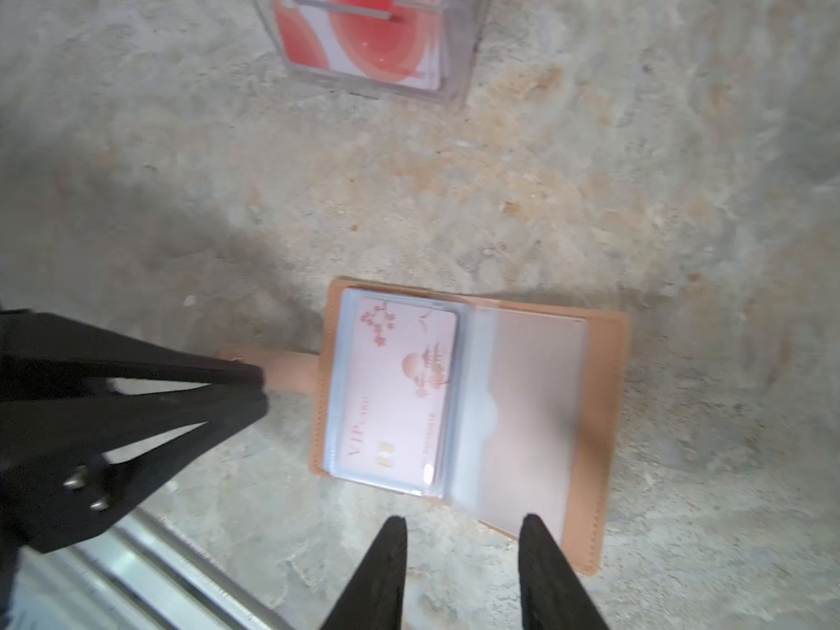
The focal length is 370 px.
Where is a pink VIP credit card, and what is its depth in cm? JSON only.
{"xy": [403, 339], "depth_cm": 19.1}
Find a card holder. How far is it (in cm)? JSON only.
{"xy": [531, 403], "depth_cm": 17.6}
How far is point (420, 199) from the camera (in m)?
0.202
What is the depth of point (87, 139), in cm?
24.8
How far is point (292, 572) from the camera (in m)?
0.216
